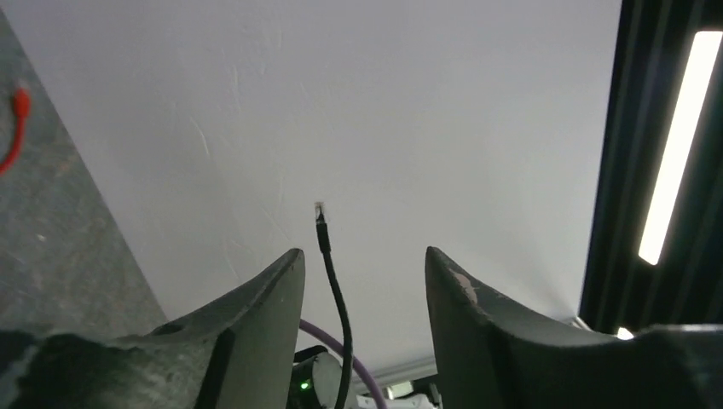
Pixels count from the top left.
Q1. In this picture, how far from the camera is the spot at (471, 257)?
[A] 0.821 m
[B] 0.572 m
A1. A

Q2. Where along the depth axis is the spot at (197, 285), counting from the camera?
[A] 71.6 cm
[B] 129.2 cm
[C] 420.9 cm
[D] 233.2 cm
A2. A

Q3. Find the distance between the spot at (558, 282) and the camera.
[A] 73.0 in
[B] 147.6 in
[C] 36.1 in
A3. C

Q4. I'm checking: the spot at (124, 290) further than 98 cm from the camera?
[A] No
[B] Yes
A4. A

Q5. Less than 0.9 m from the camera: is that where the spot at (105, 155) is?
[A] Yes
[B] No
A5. A

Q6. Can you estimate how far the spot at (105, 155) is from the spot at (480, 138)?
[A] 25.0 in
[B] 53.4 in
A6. A

